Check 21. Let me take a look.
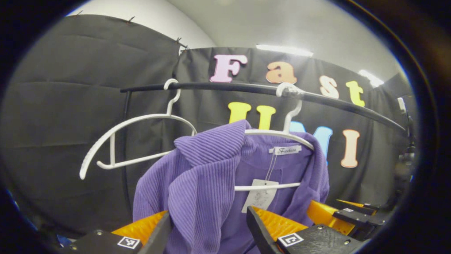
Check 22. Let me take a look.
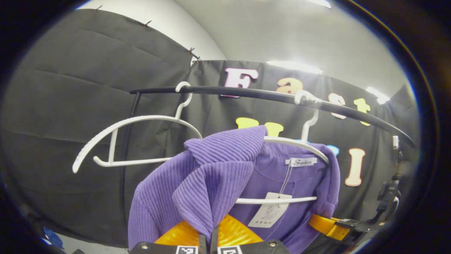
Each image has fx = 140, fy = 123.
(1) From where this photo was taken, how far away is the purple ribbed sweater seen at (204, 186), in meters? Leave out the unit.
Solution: 0.104
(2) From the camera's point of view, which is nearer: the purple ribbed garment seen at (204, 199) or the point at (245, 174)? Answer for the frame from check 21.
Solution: purple ribbed garment seen at (204, 199)
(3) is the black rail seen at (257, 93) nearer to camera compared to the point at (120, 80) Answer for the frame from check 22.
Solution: Yep.
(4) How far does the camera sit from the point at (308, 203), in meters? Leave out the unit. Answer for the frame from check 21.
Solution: 0.206
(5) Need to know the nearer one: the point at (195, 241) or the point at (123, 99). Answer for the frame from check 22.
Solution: point at (195, 241)
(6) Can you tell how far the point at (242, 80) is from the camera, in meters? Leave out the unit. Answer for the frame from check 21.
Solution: 1.065
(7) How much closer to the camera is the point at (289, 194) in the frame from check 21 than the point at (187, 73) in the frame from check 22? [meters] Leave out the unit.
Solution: 1.038
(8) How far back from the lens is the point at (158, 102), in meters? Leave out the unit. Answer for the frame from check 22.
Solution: 0.985
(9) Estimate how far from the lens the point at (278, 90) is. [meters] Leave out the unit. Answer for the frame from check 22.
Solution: 1.051
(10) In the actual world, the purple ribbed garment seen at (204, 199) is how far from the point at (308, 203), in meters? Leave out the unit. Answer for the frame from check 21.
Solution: 0.222
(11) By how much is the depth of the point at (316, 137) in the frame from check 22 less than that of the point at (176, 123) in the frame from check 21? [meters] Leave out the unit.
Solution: 0.193
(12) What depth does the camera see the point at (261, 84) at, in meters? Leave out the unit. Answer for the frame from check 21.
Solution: 1.028
